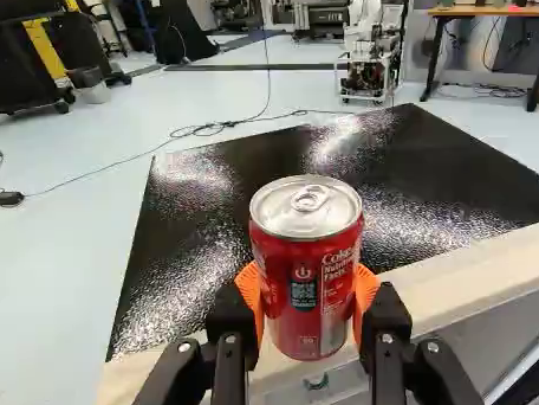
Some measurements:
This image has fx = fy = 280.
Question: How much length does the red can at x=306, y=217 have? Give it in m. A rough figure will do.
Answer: About 0.11 m, I think.

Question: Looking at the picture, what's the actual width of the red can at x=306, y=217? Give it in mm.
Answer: About 48 mm.

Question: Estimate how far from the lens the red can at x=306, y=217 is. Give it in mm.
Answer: That's 135 mm.

